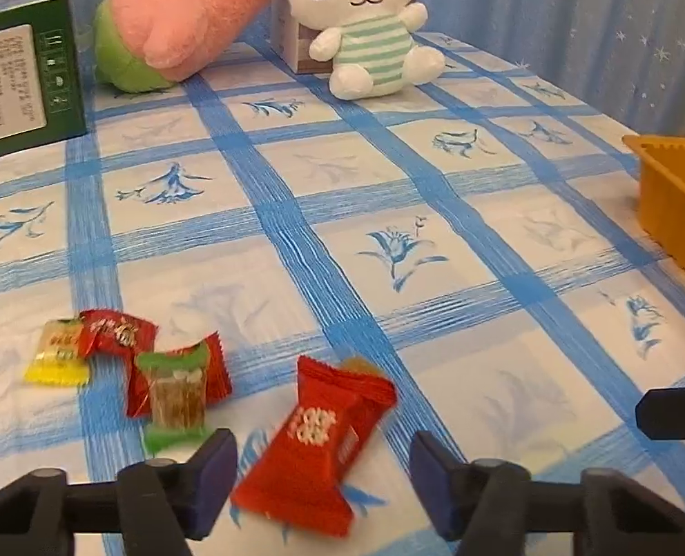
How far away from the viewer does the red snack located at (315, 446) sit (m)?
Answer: 0.176
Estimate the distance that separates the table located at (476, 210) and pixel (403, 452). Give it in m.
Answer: 0.199
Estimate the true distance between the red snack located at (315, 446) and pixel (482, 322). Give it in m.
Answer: 0.130
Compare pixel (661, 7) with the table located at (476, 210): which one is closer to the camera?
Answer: table located at (476, 210)
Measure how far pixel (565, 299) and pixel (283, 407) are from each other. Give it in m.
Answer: 0.181
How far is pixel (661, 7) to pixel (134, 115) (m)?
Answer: 0.983
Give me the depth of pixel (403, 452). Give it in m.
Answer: 0.206
